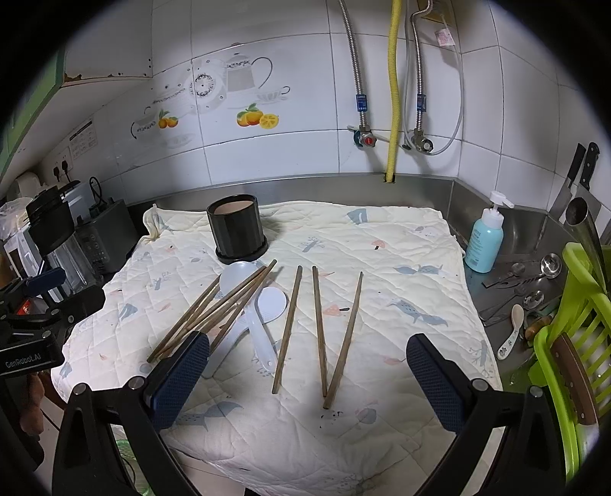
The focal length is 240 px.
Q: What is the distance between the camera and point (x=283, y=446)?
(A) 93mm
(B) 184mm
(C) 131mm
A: B
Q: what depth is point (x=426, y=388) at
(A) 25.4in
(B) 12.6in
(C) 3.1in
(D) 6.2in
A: C
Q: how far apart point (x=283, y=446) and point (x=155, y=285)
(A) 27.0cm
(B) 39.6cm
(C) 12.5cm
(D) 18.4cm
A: B
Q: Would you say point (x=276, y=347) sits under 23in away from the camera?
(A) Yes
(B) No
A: A
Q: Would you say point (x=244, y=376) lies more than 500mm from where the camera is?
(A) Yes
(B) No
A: B
